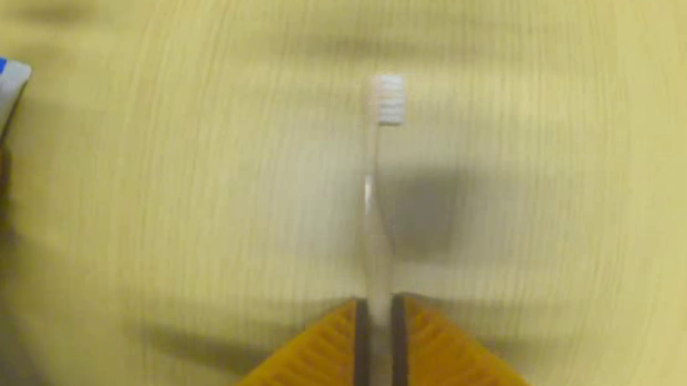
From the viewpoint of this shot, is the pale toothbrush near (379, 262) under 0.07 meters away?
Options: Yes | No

No

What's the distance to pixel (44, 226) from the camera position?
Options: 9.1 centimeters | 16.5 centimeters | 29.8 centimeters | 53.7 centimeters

16.5 centimeters

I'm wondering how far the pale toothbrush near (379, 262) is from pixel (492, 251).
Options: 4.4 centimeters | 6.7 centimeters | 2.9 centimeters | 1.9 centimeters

4.4 centimeters

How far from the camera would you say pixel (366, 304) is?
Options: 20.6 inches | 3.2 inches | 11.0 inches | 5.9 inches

5.9 inches

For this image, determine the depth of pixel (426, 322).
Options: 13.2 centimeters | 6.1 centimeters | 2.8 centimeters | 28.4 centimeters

13.2 centimeters

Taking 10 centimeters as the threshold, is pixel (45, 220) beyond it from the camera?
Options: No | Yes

Yes

